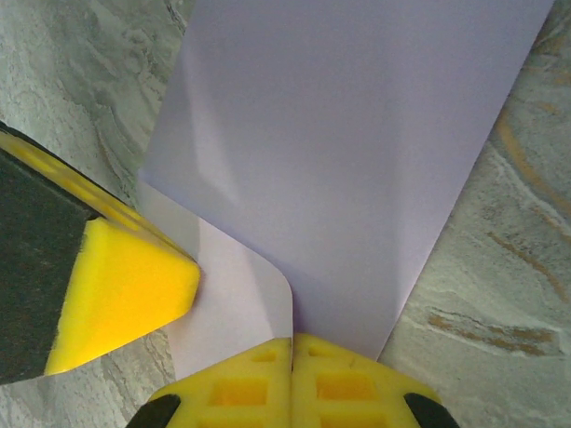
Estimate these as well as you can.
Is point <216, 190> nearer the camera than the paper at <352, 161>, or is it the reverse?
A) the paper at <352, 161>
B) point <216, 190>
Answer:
A) the paper at <352, 161>
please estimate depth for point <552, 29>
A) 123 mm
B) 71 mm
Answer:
B) 71 mm
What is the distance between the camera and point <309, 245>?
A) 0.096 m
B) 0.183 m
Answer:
A) 0.096 m
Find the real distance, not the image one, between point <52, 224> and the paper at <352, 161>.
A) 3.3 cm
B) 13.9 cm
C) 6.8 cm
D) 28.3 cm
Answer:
C) 6.8 cm
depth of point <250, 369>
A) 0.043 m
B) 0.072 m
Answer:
B) 0.072 m
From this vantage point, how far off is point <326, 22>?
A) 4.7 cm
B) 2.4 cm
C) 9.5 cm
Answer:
C) 9.5 cm
